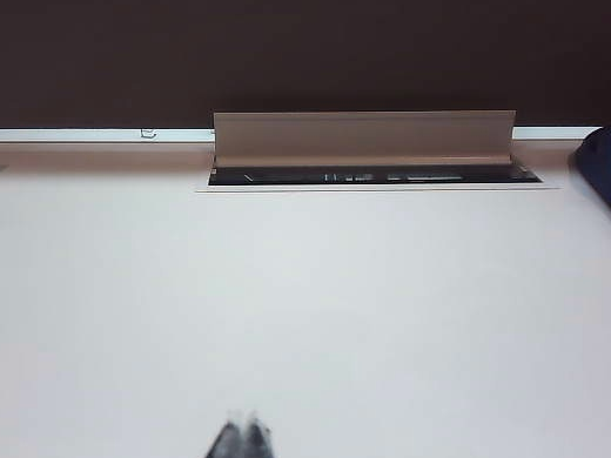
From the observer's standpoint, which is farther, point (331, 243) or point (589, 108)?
point (589, 108)

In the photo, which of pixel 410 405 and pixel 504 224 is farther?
pixel 504 224

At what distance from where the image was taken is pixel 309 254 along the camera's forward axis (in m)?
0.460

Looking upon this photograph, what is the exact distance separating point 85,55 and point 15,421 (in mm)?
465

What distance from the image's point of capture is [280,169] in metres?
0.628

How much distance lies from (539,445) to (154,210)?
387 mm

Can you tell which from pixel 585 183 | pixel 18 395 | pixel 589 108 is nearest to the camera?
pixel 18 395

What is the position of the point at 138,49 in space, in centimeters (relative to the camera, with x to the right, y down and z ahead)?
(-19.7, -21.1, 62.4)

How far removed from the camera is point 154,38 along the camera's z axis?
61.7 centimetres

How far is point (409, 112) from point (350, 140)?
0.078 meters

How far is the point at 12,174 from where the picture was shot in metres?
0.598

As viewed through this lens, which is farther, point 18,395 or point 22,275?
point 22,275

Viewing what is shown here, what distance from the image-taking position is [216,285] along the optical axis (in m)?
0.413

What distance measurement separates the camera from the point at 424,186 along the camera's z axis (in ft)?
1.957

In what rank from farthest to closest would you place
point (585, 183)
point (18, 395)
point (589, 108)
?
point (589, 108) > point (585, 183) > point (18, 395)

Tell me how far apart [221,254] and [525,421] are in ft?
0.860

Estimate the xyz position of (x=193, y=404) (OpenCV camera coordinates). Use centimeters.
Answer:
(-6.5, 10.1, 30.6)

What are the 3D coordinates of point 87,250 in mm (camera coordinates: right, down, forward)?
(-187, 19, 455)

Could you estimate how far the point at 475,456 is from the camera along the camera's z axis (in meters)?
0.283

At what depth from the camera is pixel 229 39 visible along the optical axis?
0.623 m

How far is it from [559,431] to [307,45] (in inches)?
19.19

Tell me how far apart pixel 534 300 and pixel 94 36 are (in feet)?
1.766

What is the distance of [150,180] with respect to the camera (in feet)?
1.948
